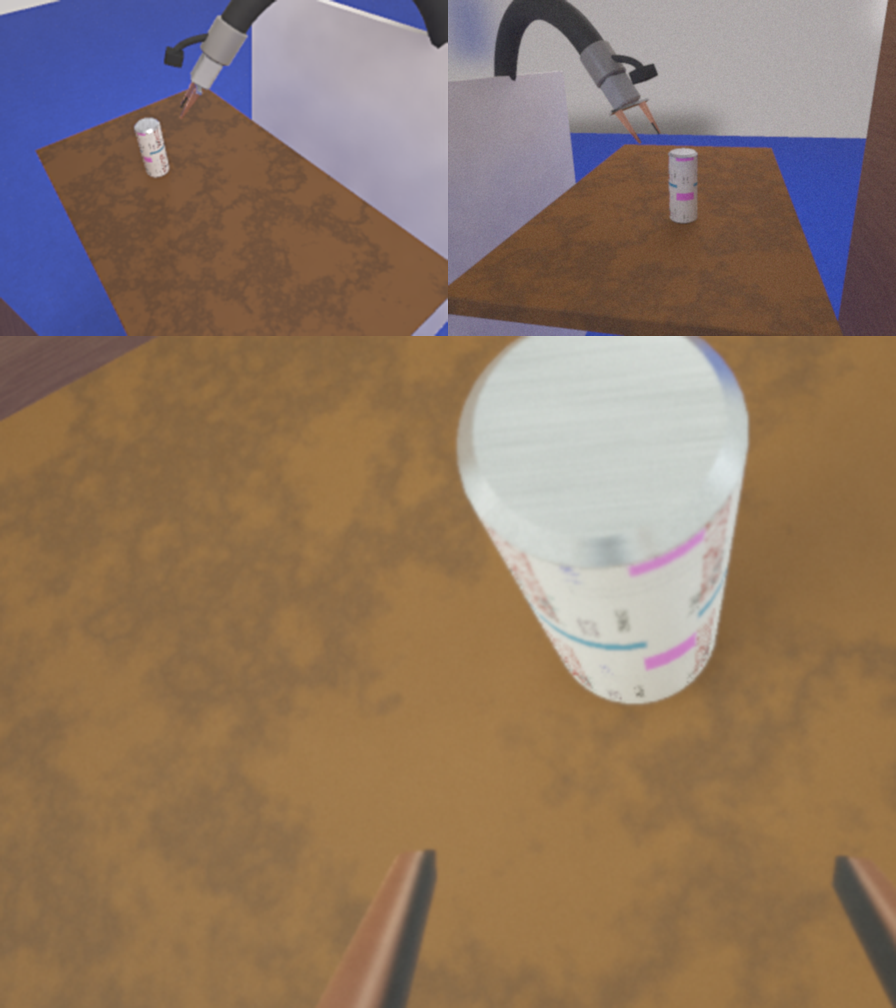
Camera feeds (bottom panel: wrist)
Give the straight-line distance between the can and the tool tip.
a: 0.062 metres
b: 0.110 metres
a
